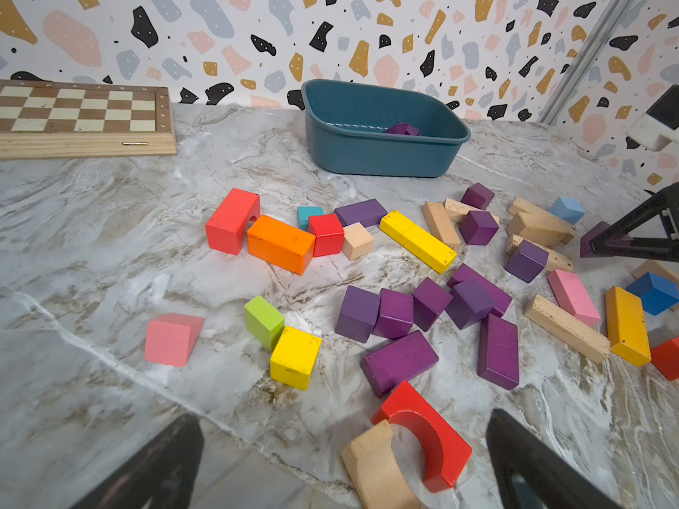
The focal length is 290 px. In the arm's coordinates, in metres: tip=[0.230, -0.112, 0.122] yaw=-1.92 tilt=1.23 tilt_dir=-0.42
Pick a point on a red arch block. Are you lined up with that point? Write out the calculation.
Red arch block: at (407, 410)
Spot straight below the gripper: (309, 482)
Gap right in the picture ≈ 0.058 m
Gap up in the picture ≈ 0.034 m
Picture right, in the arm's axes = (cos(yaw), sin(yaw)) = (cos(-1.92), sin(-1.92)) = (-0.342, -0.940)
Picture up, in the arm's axes = (-sin(yaw), cos(yaw)) = (0.940, -0.342)
Move = gap right × picture right + gap up × picture up = 0.058 × (-0.342, -0.940) + 0.034 × (0.940, -0.342) = (0.012, -0.066) m
Target = tip + move = (0.230, -0.112) + (0.012, -0.066) = (0.242, -0.178) m
Length of the move = √(0.012² + (-0.066)²) = 0.067 m
Lined up (within 0.02 m)? 0.067 ≥ 0.02, so no
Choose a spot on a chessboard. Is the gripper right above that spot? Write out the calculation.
Chessboard: at (5, 119)
Spot straight below the gripper: (309, 482)
Gap right in the picture ≈ -0.332 m
Gap up in the picture ≈ 0.269 m
Picture right, in the arm's axes = (cos(yaw), sin(yaw)) = (cos(-1.92), sin(-1.92)) = (-0.342, -0.940)
Picture up, in the arm's axes = (-sin(yaw), cos(yaw)) = (0.940, -0.342)
Move = gap right × picture right + gap up × picture up = -0.332 × (-0.342, -0.940) + 0.269 × (0.940, -0.342) = (0.366, 0.220) m
Target = tip + move = (0.230, -0.112) + (0.366, 0.220) = (0.596, 0.108) m
Length of the move = √(0.366² + 0.220²) = 0.427 m
Lined up (within 0.02 m)? 0.427 ≥ 0.02, so no
